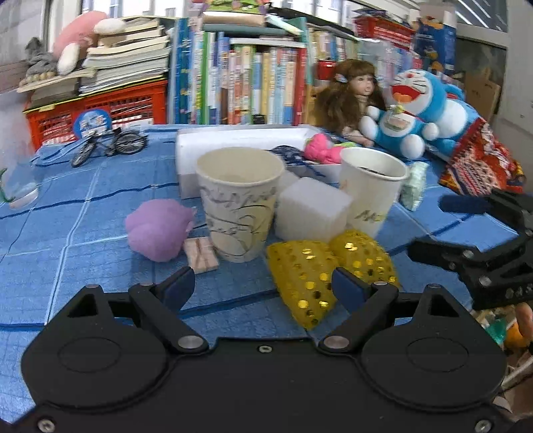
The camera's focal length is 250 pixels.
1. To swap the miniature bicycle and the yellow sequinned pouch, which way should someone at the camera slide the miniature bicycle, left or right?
right
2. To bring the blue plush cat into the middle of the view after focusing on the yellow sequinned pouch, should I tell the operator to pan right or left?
right
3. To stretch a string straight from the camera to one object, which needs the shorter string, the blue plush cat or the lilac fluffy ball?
the lilac fluffy ball
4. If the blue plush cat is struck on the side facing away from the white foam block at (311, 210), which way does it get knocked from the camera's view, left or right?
left
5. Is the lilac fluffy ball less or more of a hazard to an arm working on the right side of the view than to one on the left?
less
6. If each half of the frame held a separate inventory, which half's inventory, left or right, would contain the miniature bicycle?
left
